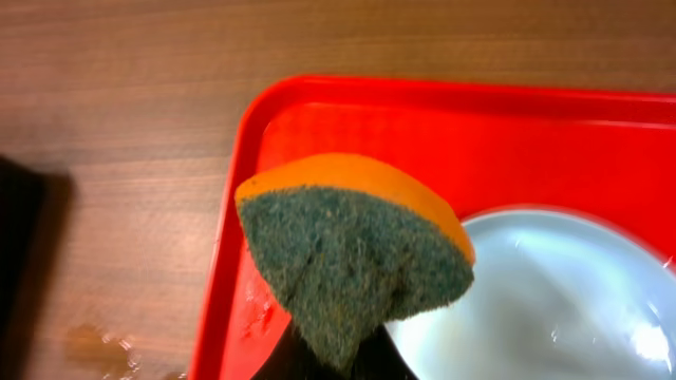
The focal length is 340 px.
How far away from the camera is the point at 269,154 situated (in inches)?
10.04

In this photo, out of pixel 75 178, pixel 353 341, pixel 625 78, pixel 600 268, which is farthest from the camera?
pixel 75 178

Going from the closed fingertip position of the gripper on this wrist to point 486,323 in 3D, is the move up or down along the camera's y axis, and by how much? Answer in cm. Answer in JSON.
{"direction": "down", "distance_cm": 4.7}

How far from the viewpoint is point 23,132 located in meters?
0.295

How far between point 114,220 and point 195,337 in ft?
0.387

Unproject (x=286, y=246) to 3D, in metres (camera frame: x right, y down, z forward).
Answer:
(-0.011, 0.012, 0.074)

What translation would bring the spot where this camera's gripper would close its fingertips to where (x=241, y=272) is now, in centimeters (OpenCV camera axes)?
(-6.6, 2.3, 14.2)

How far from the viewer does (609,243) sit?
205 millimetres

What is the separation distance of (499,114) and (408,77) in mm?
71

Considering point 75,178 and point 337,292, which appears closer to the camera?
point 337,292

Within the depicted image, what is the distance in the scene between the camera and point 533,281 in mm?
209

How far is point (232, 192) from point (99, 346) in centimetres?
14.2

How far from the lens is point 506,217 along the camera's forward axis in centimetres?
21.4

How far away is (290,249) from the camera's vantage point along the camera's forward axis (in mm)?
73

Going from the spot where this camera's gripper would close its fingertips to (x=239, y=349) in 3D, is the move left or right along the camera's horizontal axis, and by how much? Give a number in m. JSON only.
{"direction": "left", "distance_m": 0.064}

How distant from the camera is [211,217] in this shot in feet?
0.826

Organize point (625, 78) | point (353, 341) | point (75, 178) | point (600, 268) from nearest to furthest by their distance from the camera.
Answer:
point (353, 341) → point (600, 268) → point (625, 78) → point (75, 178)

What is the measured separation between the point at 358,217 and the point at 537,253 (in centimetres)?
18.7

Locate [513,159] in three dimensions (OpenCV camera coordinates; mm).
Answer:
(119, -21, 232)

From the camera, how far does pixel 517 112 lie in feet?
0.780

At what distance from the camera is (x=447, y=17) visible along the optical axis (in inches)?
10.59

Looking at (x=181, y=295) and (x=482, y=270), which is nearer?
(x=482, y=270)

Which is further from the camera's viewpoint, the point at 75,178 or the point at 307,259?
the point at 75,178

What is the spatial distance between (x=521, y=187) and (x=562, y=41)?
0.392 feet

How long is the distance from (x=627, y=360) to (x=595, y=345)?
0.054ft

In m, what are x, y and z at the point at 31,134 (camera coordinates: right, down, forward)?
(-0.265, -0.049, 0.293)

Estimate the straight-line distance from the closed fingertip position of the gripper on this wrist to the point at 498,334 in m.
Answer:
0.156
